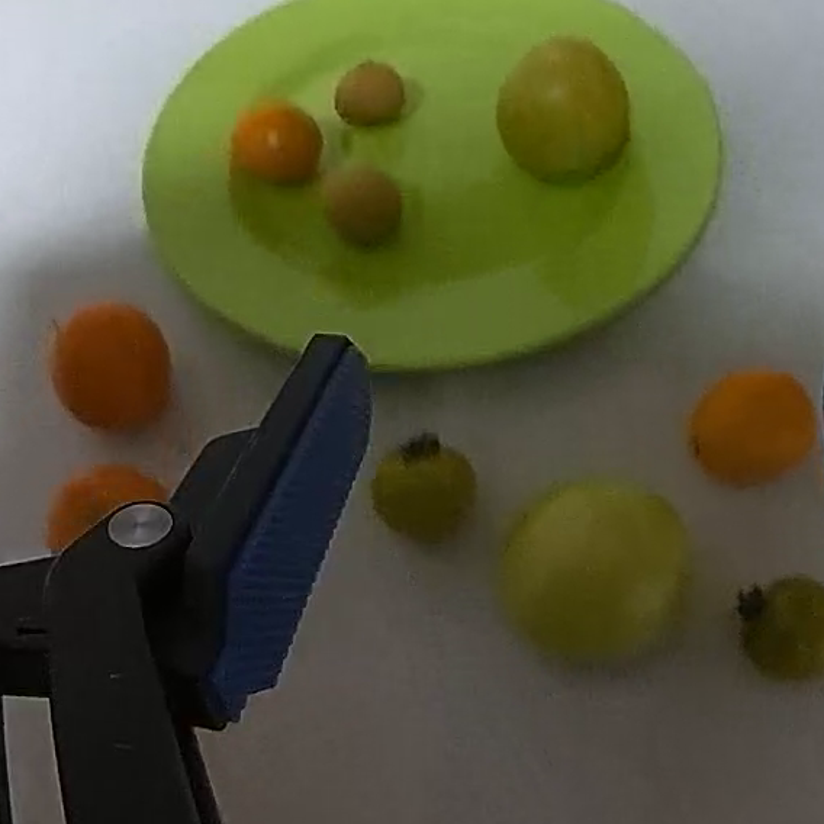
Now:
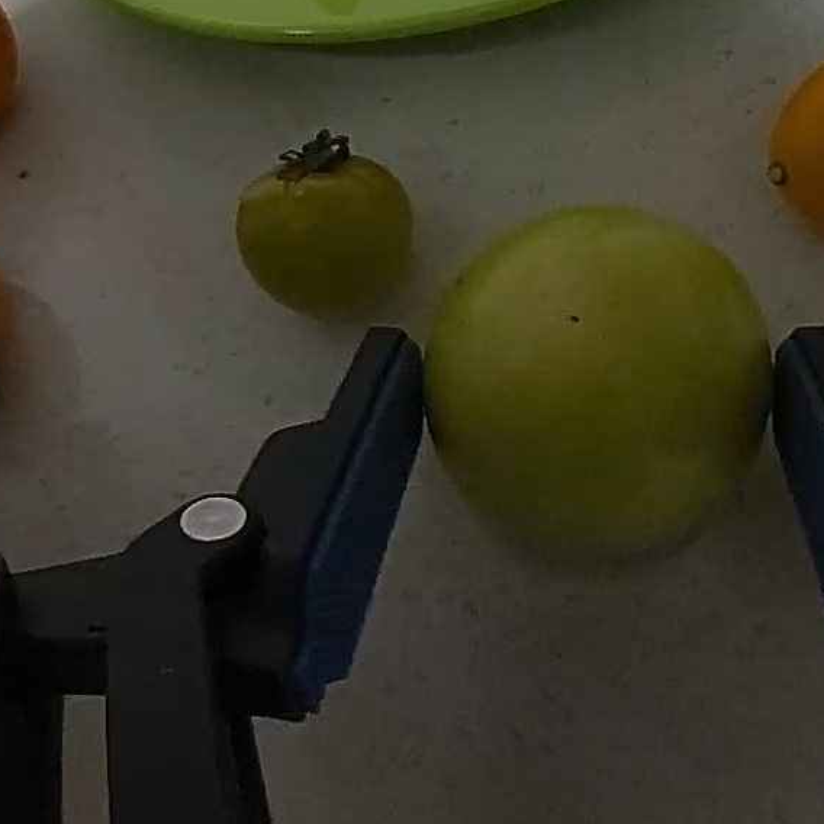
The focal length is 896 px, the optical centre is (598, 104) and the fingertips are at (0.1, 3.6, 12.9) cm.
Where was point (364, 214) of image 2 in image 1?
[451, 485]
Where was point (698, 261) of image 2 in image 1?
[656, 506]
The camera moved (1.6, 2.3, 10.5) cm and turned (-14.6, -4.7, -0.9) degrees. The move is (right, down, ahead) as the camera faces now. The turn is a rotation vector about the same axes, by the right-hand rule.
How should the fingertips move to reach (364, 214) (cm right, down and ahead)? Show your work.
Same point in image 1: (451, 485)
Lens distortion: too large to triangulate
Estimated depth ≈ 13.7 cm
Right of the camera = (x - centre x) * depth / focal length = (364 - 598) * 13.7 / 896 = -3.6 cm
Down from the camera = (y - centre y) * depth / focal length = (214 - 104) * 13.7 / 896 = 1.7 cm
Offset = (right, down, depth) - fingertips = (-3.6, 1.7, 13.7) - (0.1, 3.6, 12.9) = (-3.7, -1.9, 0.8) cm
Between the fingers? maybe
